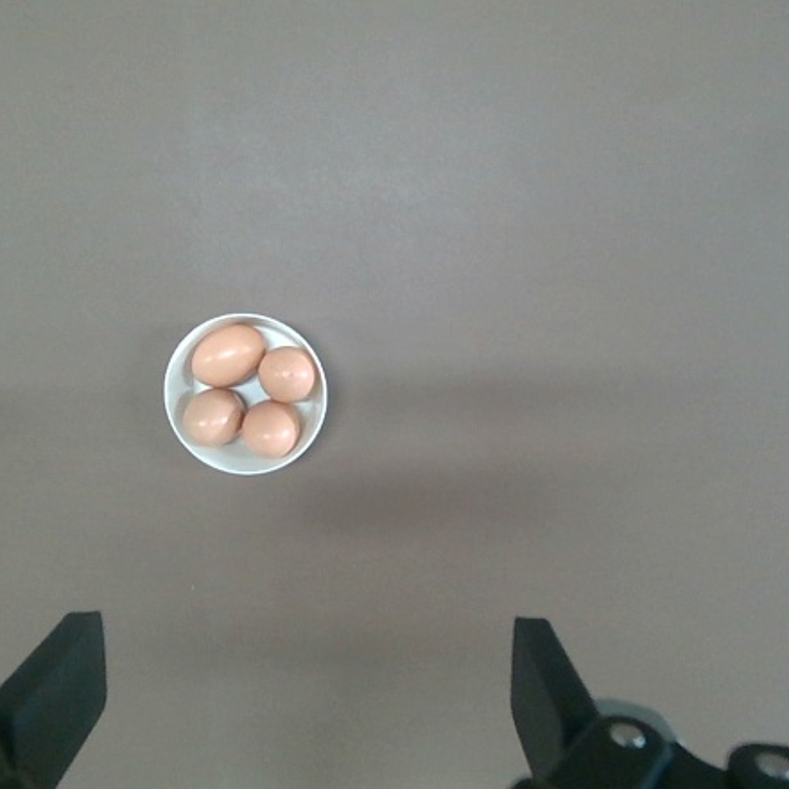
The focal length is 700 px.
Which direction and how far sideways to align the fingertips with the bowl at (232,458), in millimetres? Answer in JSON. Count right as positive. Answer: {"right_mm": -82}
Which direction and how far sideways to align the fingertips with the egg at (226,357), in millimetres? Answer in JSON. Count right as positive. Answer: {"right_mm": -84}
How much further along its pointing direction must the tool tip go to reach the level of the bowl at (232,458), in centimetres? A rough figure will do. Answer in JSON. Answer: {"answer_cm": 35}
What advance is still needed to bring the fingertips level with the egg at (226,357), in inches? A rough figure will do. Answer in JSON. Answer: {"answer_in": 14}
